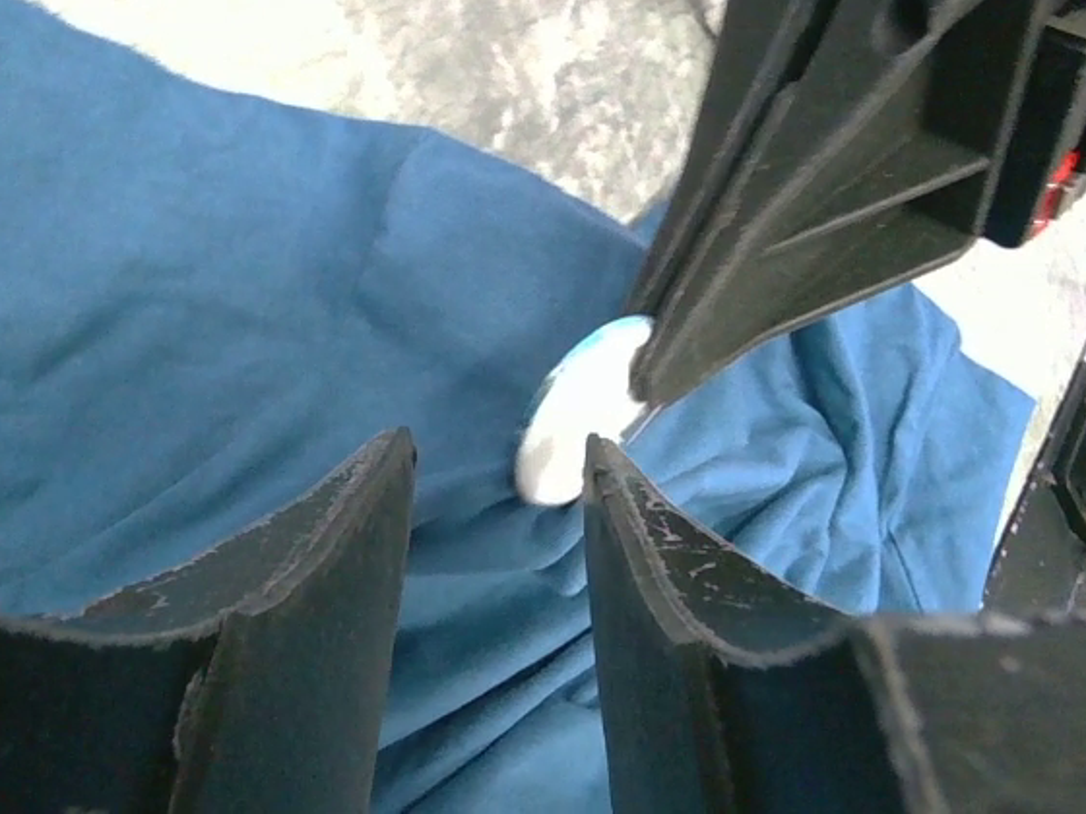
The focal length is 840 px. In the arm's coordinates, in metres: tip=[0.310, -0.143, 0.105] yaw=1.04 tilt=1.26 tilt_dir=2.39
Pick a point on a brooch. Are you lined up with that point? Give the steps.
Brooch: pixel (571, 417)
Going straight down, the gripper lands at: (310, 502)
Error right in the picture ≈ 0.014 m
Error up in the picture ≈ 0.008 m
Picture right, in the arm's axes = (cos(yaw), sin(yaw)) = (cos(1.04), sin(1.04)) = (0.506, 0.862)
Picture up, in the arm's axes = (-sin(yaw), cos(yaw)) = (-0.862, 0.506)
Move = error right × picture right + error up × picture up = 0.014 × (0.506, 0.862) + 0.008 × (-0.862, 0.506) = (0.000, 0.016) m
New position = tip + move = (0.310, -0.143) + (0.000, 0.016) = (0.310, -0.127) m
Distance to move = √(0.000² + 0.016²) = 0.016 m
Lined up (within 0.02 m)? 0.016 < 0.02, so yes
